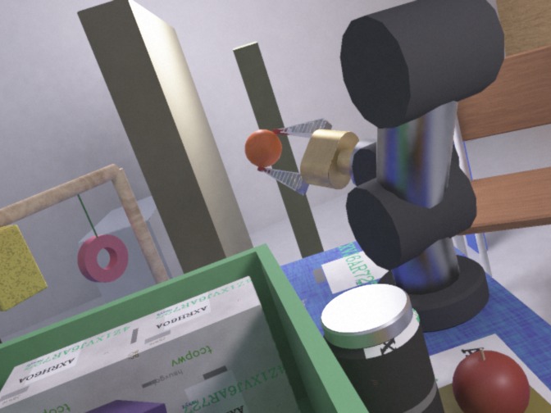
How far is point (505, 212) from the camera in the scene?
1.381 meters

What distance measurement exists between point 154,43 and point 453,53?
1.308m

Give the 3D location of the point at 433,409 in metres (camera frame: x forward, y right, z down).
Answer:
(0.380, 0.123, 0.158)

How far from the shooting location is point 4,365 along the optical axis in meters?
0.447

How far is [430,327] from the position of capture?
0.542 metres

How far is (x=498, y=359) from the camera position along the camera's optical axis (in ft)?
1.277

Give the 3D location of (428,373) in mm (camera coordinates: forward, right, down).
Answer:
(378, 118, 129)

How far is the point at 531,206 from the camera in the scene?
1.365m

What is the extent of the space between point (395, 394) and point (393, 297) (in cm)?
7.2

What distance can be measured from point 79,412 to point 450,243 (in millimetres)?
406

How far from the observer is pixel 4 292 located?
583 millimetres

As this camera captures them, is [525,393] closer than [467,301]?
Yes

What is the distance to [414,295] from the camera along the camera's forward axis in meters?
0.567

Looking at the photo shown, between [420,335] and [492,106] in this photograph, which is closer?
[420,335]

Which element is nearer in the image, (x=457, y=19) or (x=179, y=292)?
(x=457, y=19)

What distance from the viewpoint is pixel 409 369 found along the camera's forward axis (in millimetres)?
362

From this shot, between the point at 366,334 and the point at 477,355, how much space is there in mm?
117
